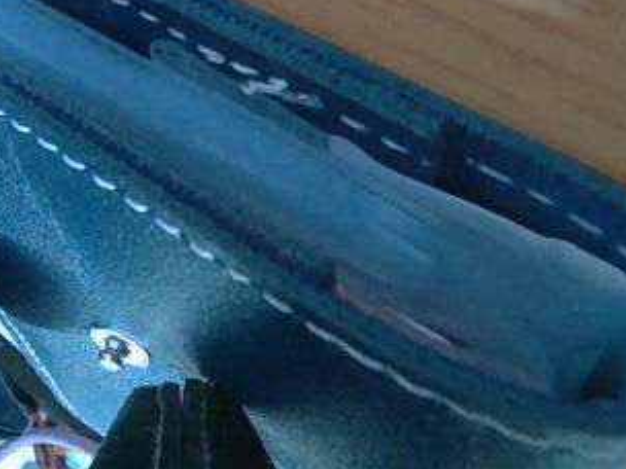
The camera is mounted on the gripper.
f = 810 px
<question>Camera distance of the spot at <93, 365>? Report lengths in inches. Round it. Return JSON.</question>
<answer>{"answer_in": 4}</answer>
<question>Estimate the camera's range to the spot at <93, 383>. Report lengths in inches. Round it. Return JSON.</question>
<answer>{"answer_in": 5}</answer>
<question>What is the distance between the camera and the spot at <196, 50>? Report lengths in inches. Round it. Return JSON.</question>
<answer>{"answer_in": 2}</answer>
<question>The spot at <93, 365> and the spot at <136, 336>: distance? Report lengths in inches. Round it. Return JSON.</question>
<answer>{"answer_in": 1}</answer>
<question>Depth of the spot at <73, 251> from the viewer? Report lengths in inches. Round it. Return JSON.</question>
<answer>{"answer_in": 3}</answer>
